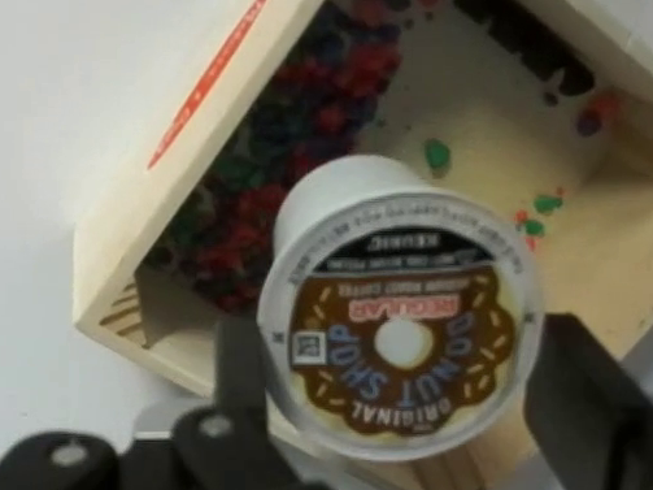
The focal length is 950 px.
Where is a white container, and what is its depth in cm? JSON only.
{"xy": [400, 299], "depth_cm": 17.3}
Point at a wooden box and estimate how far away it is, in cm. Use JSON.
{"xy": [596, 152], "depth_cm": 29.6}
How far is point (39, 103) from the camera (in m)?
0.269
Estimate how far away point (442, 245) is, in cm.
17.0
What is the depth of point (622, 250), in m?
0.273
